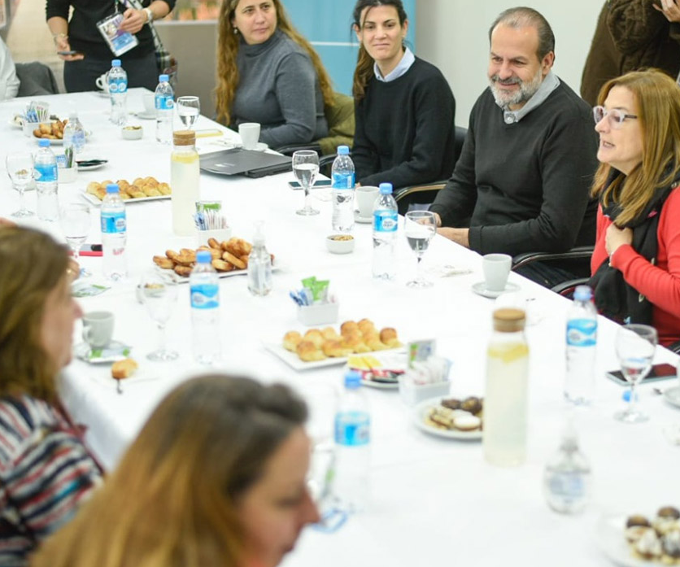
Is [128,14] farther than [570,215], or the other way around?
[128,14]

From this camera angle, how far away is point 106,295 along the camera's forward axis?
2.55 metres

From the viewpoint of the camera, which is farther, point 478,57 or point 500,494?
point 478,57

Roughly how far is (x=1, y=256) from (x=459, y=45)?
511cm

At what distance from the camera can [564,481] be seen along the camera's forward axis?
1.55m

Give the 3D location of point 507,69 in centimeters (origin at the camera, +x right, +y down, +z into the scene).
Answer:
(52, -66, 343)

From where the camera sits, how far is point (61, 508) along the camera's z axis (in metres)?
1.37

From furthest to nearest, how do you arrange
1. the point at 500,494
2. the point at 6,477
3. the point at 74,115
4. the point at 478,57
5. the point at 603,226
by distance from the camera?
the point at 478,57 > the point at 74,115 > the point at 603,226 > the point at 500,494 > the point at 6,477

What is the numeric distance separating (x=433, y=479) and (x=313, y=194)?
6.46 ft

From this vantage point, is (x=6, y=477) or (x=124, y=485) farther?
(x=6, y=477)

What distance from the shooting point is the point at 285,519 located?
1.03 metres

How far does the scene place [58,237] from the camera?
303 centimetres

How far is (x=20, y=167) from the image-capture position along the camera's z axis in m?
3.33

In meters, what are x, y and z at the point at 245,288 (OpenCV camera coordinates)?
(-0.22, 0.01, 2.60)

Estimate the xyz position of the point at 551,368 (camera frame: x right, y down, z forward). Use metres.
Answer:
(0.41, 0.16, 2.13)

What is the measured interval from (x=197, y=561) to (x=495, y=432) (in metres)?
0.86

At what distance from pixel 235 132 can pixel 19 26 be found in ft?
9.55

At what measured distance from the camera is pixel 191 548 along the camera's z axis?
0.94 m

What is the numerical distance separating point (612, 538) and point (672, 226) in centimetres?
135

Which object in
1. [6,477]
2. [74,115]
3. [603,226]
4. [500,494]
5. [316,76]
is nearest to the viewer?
[6,477]

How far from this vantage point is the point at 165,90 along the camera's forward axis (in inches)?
176

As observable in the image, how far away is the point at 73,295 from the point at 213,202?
49cm

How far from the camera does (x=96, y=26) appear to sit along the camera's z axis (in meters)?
5.63
